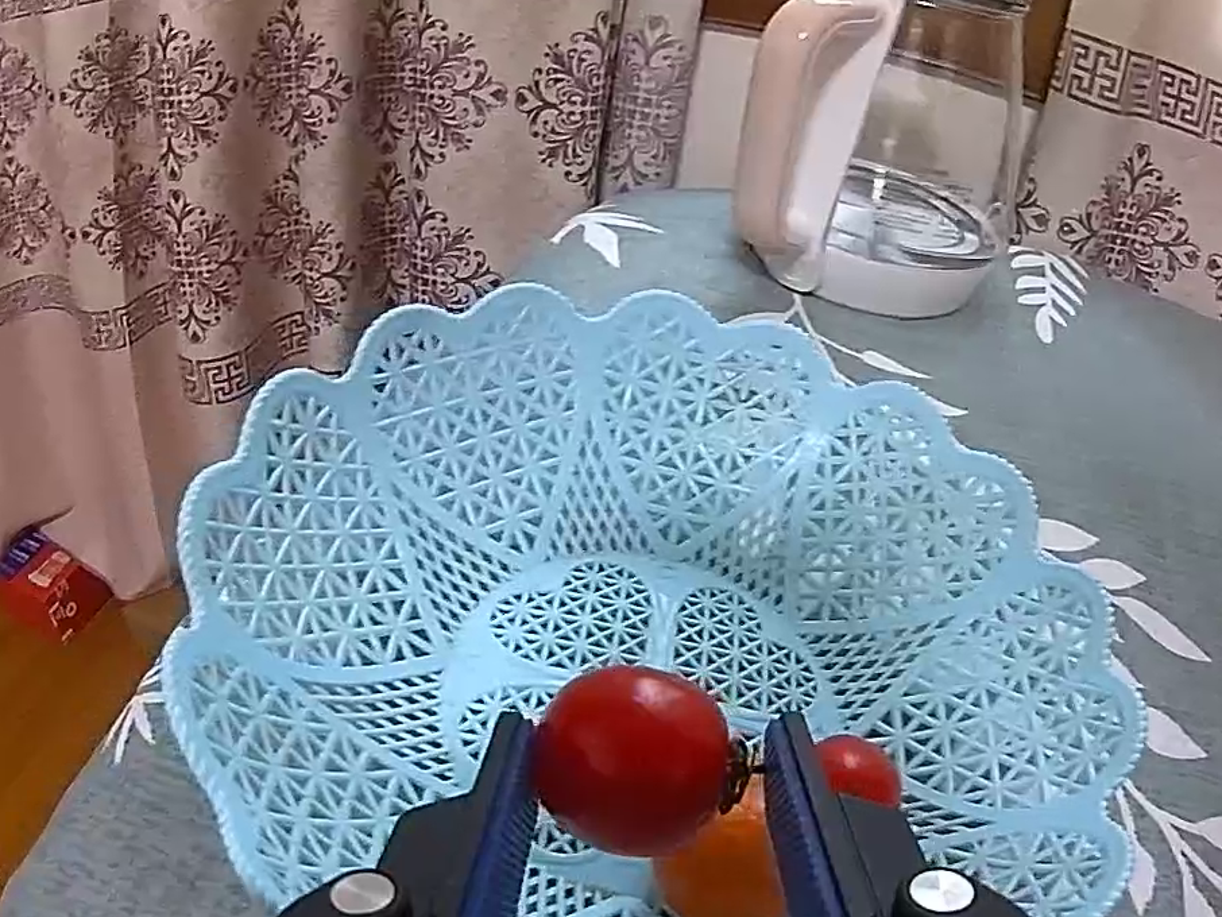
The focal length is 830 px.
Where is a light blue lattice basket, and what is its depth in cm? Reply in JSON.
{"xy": [529, 490], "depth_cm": 23.6}
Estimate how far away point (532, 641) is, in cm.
21.1
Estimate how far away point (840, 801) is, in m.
0.097
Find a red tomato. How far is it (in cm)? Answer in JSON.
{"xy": [634, 745], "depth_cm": 10.9}
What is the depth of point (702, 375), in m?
0.250
